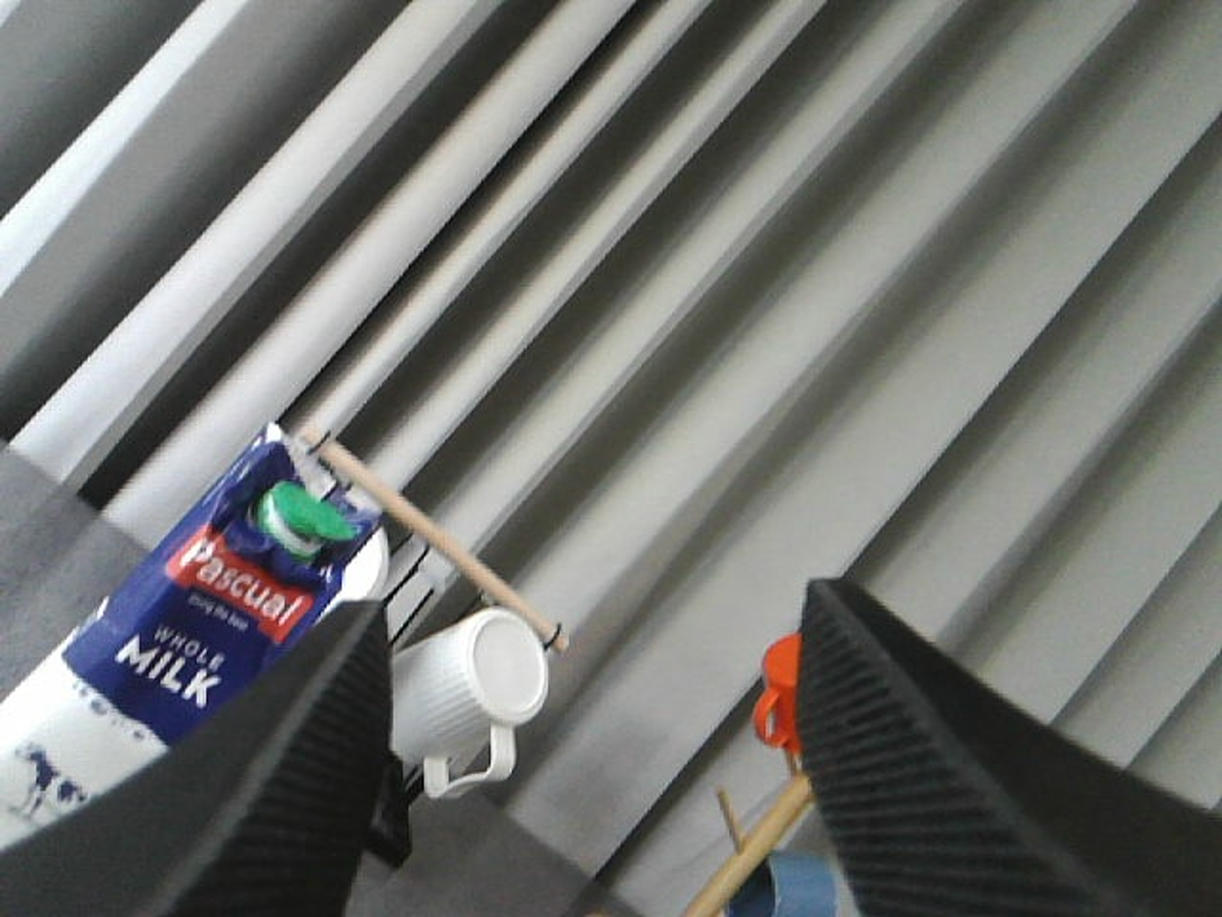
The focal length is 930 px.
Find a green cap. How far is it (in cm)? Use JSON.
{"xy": [294, 516], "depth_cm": 34.4}
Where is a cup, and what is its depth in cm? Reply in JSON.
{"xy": [468, 682], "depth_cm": 59.5}
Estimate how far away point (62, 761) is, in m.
0.318
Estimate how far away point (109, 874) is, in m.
0.064
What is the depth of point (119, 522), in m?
0.745
